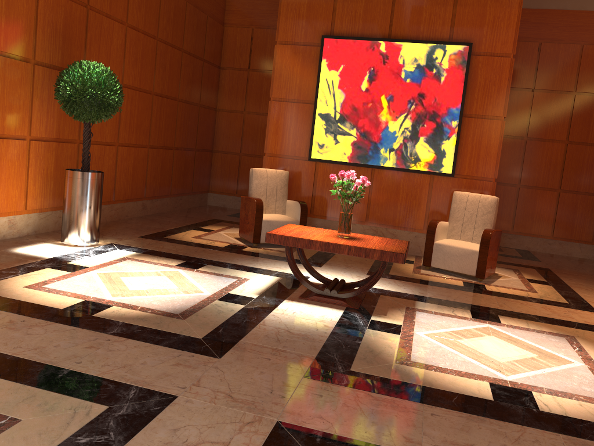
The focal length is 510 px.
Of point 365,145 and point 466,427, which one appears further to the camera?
point 365,145

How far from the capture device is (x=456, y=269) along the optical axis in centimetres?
597

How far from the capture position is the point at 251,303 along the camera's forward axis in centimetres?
410

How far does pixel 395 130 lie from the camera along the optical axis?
694 cm

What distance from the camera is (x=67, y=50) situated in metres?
5.86

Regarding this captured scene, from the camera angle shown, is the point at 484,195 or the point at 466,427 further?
the point at 484,195

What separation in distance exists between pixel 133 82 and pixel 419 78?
155 inches

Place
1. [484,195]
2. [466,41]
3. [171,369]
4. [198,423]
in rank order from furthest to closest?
[466,41] > [484,195] > [171,369] > [198,423]

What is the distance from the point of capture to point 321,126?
720cm

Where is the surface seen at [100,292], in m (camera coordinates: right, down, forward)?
(-1.51, 0.70, 3.95)

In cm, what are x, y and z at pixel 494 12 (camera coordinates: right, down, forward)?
(253, -243, 659)

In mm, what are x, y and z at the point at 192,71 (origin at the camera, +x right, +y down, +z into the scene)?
(-1796, -2239, 8817)

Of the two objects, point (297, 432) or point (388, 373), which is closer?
point (297, 432)

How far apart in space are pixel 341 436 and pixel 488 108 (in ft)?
17.8

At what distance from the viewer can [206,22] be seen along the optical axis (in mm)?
9081

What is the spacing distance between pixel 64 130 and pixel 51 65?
733 mm

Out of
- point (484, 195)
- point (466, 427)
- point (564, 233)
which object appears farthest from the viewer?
point (564, 233)

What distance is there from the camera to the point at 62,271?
4.42m

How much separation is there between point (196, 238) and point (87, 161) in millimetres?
1672

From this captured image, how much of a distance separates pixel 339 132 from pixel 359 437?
5248 mm

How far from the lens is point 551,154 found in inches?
336

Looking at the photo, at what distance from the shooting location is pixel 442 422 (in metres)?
2.52

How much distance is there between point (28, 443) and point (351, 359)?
1.82 metres
